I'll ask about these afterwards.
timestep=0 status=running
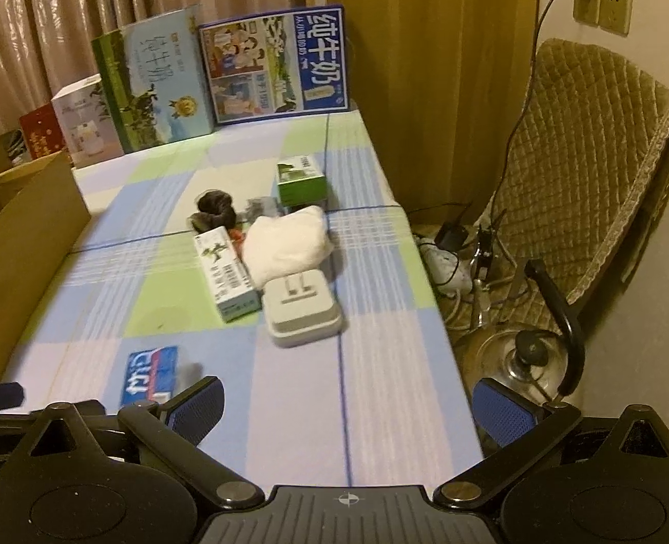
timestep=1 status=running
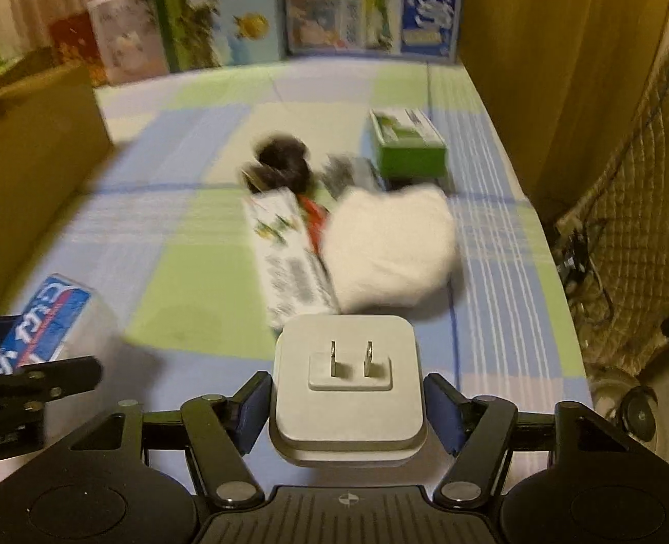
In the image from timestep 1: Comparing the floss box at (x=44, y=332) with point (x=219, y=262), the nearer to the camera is the floss box at (x=44, y=332).
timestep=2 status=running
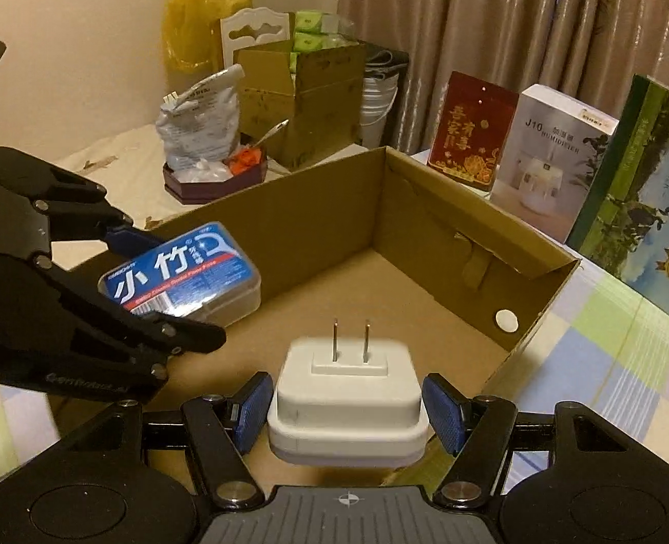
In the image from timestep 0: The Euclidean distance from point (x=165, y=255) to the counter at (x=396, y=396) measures 328 mm.
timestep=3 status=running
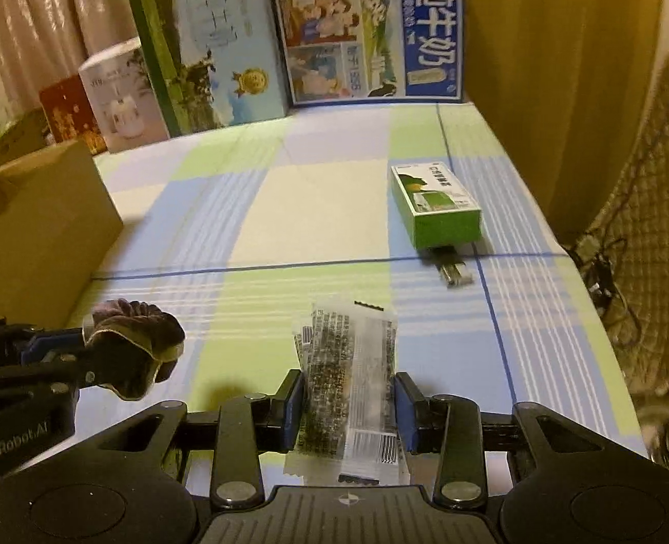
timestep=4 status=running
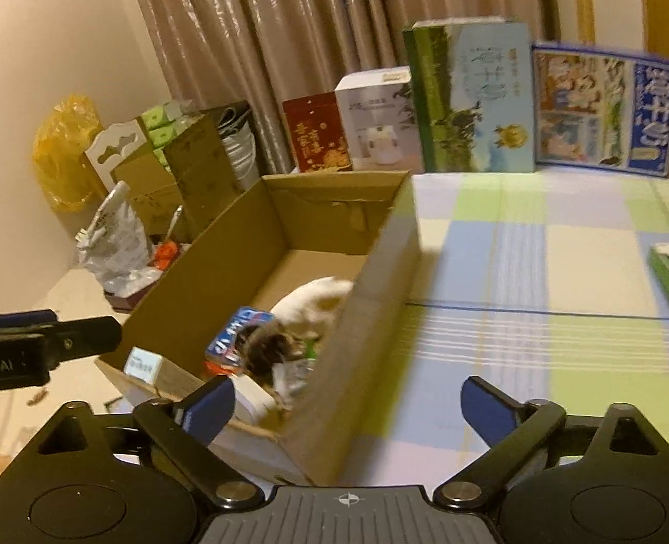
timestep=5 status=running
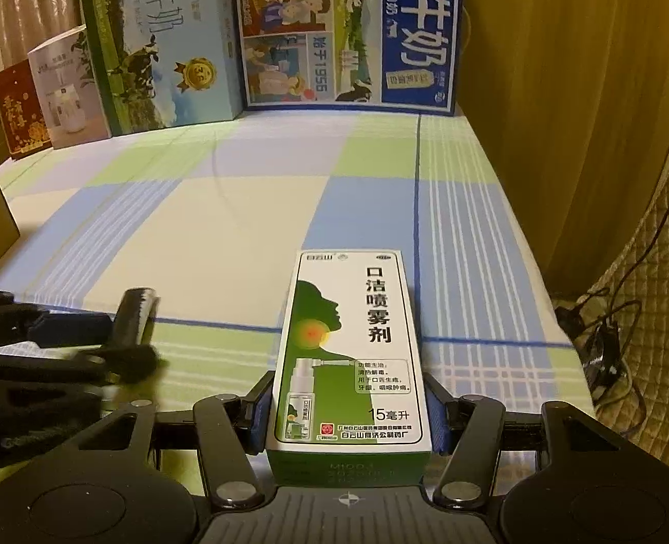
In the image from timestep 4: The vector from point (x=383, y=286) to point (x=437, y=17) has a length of 1350 mm.
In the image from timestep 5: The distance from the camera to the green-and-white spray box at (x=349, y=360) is 129 mm.
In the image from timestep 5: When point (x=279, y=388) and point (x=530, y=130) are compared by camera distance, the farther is point (x=530, y=130).
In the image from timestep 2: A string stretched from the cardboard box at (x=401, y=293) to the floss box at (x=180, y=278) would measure 250 mm.
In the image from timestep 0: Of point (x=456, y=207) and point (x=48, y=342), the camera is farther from point (x=456, y=207).
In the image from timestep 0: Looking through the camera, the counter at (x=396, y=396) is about 286 mm away.
